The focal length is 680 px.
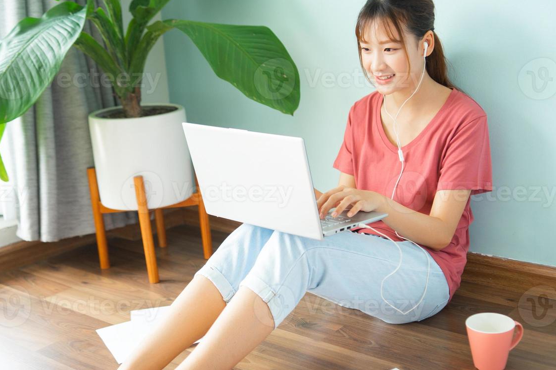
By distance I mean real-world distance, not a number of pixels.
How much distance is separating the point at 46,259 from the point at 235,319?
4.32 feet

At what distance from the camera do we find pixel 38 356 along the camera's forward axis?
1.71 m

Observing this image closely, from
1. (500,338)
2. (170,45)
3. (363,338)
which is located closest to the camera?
(500,338)

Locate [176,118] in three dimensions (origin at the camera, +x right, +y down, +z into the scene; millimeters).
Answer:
(-318, -209, 2166)

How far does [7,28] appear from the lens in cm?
217

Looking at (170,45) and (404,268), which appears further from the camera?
(170,45)

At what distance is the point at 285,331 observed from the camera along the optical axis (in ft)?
5.77

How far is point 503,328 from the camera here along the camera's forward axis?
144 cm

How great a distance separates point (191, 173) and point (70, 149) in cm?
42

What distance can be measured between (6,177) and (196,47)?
81 centimetres

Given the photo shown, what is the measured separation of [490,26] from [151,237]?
3.83ft

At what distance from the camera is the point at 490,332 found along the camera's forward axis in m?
1.46

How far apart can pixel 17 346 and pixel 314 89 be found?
3.72 feet

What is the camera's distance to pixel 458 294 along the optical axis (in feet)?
6.19

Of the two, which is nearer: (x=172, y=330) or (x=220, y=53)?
(x=172, y=330)

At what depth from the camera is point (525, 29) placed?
1697 mm

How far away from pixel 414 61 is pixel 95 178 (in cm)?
115

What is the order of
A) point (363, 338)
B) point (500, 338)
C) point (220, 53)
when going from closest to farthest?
point (500, 338) < point (363, 338) < point (220, 53)

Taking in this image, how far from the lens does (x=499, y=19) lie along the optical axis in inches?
68.3

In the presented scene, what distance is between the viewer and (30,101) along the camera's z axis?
1.82 metres

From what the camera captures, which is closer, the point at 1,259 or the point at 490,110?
the point at 490,110

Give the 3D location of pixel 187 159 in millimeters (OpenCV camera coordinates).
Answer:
(-292, -83, 2215)

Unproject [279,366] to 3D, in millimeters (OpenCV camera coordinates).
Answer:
(4, 423, 1573)
